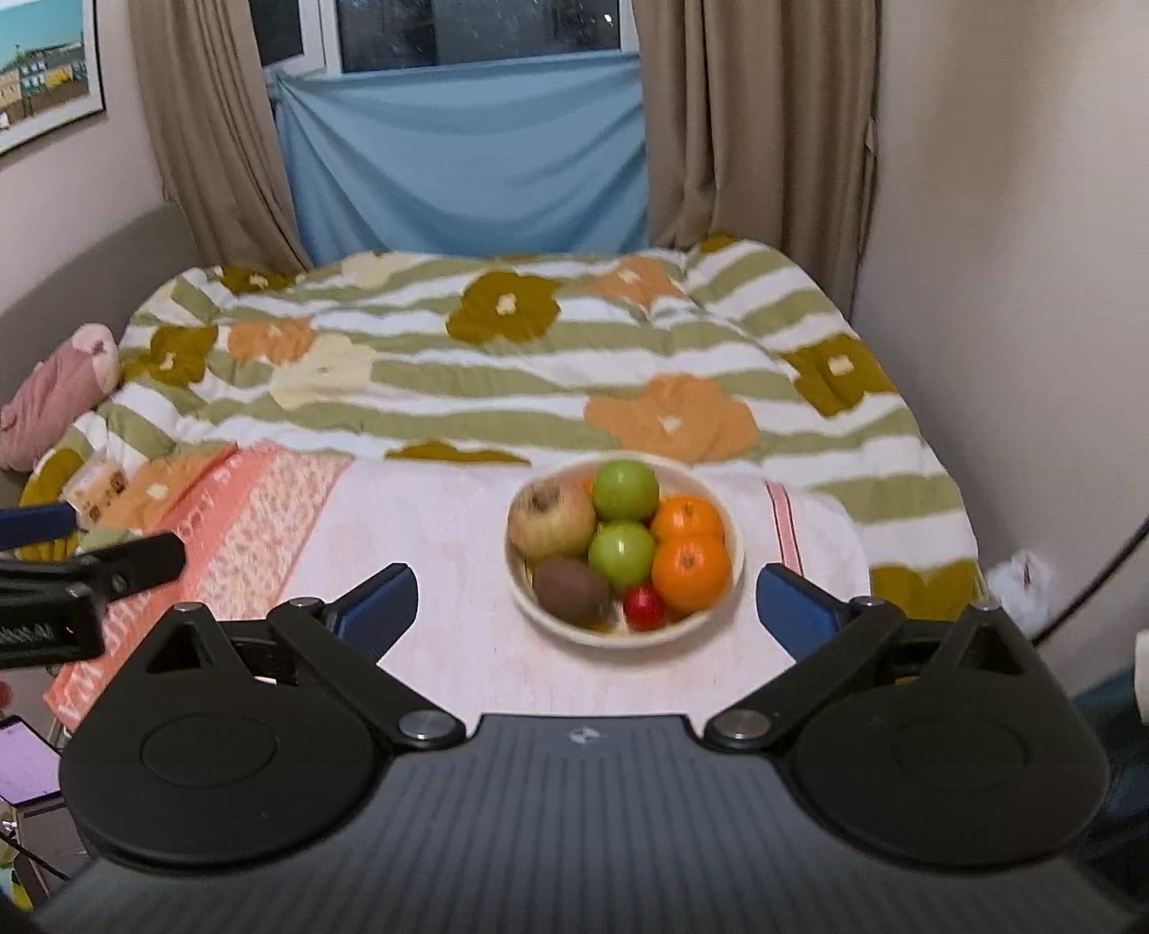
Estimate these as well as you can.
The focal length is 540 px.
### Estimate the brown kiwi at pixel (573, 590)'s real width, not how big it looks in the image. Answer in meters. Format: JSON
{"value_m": 0.047}

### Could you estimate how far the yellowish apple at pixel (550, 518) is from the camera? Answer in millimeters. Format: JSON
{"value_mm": 416}

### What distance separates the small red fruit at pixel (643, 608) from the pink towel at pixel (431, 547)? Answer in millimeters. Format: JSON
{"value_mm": 208}

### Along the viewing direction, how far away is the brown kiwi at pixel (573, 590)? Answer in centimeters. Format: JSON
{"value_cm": 38.4}

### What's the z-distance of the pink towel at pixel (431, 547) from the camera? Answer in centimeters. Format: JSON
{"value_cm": 47.8}

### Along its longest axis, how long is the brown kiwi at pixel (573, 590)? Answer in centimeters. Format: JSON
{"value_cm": 7.0}

